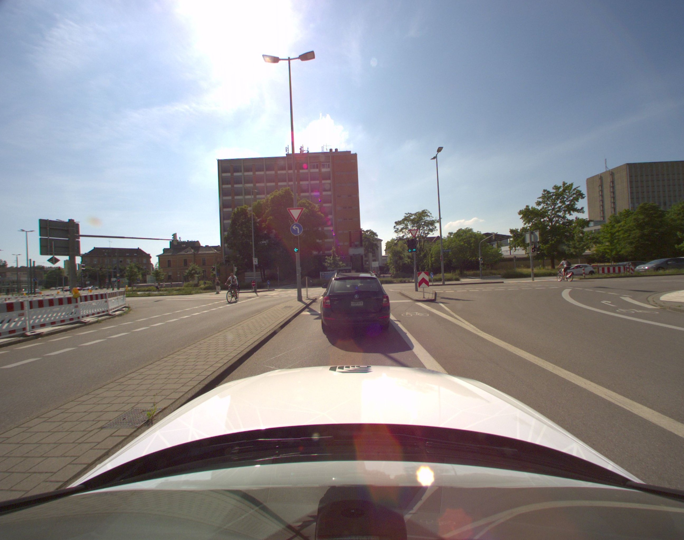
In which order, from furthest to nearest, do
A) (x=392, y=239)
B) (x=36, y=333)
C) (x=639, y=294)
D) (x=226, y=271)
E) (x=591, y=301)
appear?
1. (x=392, y=239)
2. (x=226, y=271)
3. (x=639, y=294)
4. (x=591, y=301)
5. (x=36, y=333)

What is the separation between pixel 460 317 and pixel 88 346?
9887 millimetres

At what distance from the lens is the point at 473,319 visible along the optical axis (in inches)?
295

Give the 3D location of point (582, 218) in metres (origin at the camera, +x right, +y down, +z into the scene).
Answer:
(37.03, -7.78, 40.21)

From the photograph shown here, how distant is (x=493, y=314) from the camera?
8.20m

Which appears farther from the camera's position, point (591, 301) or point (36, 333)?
point (591, 301)

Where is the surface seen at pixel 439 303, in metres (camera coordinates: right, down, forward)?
(4.02, 1.48, 11.10)

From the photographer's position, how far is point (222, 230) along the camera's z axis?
77996mm

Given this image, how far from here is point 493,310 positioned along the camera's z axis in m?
8.86

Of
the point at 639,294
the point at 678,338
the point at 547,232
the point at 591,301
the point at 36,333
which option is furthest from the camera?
the point at 547,232

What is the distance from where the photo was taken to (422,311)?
9096 mm

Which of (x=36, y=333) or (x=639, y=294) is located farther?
(x=639, y=294)

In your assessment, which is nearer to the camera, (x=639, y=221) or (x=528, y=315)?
(x=528, y=315)

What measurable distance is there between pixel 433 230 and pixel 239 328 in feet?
225

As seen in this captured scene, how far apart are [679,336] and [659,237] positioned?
60157mm

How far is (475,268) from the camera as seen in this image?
5006 cm

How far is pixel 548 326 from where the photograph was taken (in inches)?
253

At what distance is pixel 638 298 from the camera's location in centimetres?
1015

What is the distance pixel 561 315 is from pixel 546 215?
48657mm

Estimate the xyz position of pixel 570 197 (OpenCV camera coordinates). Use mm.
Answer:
(37555, -11781, 43016)

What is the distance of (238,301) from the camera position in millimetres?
15859

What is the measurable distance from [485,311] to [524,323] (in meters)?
2.00

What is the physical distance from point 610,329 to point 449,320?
3.47 metres
